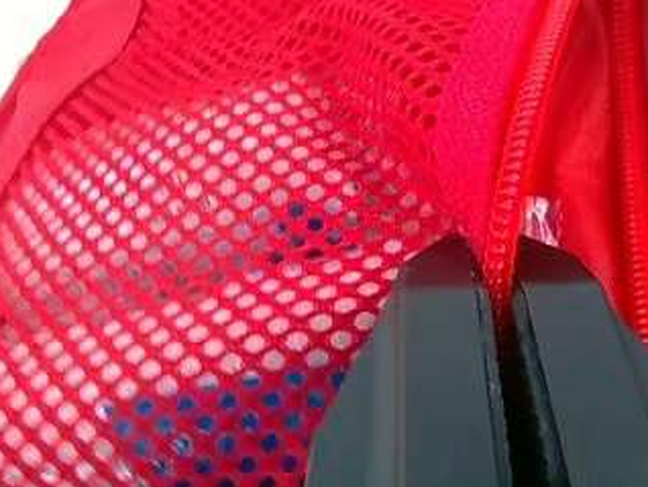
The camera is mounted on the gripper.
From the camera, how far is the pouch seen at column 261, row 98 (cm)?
14 cm
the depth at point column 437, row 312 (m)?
0.07 m
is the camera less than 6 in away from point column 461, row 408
yes
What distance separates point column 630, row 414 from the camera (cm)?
6 cm
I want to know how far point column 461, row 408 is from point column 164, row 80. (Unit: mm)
111 mm
